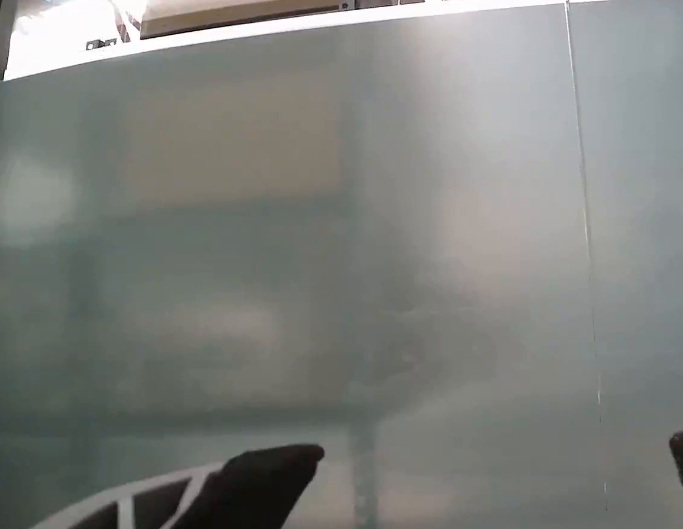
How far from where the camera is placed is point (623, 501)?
2.966ft

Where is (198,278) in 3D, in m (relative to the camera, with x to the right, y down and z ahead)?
(-0.287, 0.024, 1.228)

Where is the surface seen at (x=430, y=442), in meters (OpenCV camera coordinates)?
(0.147, 0.319, 1.032)

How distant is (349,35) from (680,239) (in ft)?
2.545

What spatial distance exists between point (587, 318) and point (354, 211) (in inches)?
19.18

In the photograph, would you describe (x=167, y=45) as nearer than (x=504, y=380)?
No

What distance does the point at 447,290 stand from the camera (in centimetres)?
107.0

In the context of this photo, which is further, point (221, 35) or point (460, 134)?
point (221, 35)

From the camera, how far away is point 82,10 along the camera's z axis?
152.5 cm

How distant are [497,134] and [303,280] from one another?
18.33 inches

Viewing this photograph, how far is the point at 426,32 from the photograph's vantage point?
1.174 m

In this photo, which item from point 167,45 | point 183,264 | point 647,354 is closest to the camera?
point 647,354

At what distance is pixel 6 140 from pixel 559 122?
1.250 m

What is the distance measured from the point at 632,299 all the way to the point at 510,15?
0.615 meters

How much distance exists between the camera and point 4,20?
154.0 centimetres

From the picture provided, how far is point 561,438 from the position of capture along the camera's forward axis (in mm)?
958

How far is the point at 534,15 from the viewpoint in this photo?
111.0 centimetres

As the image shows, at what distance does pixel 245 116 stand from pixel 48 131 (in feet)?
1.608

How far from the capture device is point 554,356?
98.6cm

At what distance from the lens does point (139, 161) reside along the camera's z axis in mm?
1318

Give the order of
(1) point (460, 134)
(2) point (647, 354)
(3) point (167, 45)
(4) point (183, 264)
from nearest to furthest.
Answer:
(2) point (647, 354) → (1) point (460, 134) → (4) point (183, 264) → (3) point (167, 45)

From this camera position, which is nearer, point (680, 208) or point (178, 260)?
point (680, 208)

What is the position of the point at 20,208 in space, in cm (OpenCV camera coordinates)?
(-72.4, -12.9, 139.4)
